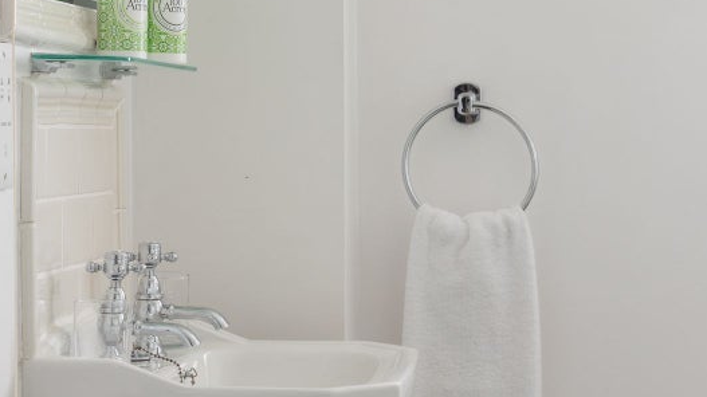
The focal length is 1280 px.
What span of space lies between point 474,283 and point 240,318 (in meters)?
0.39

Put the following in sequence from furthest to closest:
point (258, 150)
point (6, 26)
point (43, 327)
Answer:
point (258, 150) → point (43, 327) → point (6, 26)

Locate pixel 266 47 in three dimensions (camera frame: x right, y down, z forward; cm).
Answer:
(-14, -24, 206)

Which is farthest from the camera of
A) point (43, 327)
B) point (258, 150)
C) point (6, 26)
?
point (258, 150)

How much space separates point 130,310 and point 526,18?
87 centimetres

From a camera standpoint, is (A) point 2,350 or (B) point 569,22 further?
(B) point 569,22

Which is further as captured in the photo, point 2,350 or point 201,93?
point 201,93

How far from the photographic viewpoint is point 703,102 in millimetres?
2214

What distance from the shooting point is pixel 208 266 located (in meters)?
2.07

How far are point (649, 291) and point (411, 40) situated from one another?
60 centimetres

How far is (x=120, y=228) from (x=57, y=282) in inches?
15.2

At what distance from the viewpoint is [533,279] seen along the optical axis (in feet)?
6.91

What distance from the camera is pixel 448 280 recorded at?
6.95 ft

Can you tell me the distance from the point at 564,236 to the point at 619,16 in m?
0.39

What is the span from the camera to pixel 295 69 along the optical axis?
2055 mm

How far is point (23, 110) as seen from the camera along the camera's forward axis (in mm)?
1486

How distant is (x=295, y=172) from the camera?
2.06 m

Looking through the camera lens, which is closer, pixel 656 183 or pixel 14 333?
pixel 14 333

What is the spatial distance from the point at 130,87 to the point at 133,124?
59mm

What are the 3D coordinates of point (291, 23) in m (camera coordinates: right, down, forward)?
(-0.10, -0.28, 2.05)

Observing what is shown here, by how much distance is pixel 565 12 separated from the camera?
222 centimetres

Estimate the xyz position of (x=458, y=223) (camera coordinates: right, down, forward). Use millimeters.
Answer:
(173, 41, 2124)

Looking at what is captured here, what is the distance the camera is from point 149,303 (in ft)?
5.80
